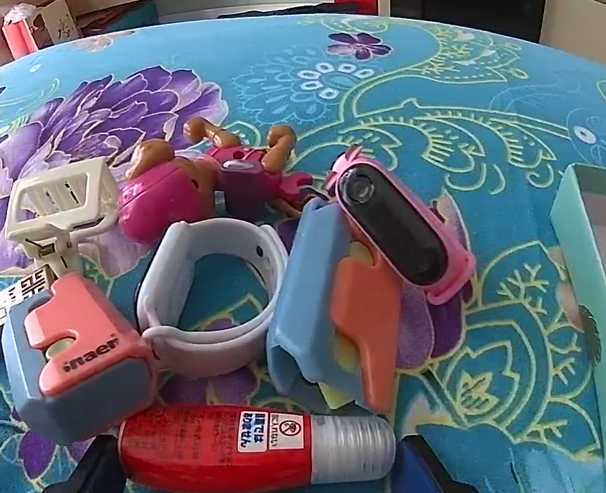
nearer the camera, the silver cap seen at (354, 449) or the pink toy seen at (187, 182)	the silver cap
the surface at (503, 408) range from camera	0.121 m
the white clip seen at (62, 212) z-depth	0.165 m
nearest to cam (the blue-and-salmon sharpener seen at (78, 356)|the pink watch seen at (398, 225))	the blue-and-salmon sharpener
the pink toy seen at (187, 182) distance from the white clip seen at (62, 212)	0.062 m
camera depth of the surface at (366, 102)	0.233 m
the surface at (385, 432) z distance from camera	0.108 m
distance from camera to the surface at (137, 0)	1.297 m
